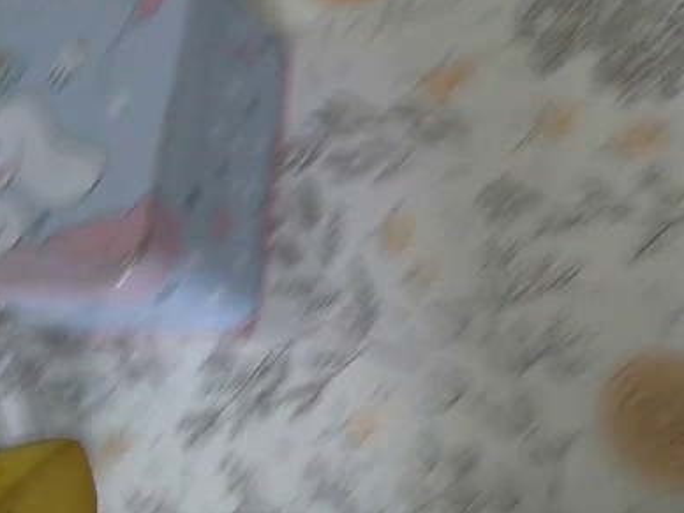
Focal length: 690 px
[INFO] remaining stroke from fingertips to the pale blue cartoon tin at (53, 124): 5 inches
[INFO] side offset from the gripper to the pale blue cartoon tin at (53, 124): left 4 inches
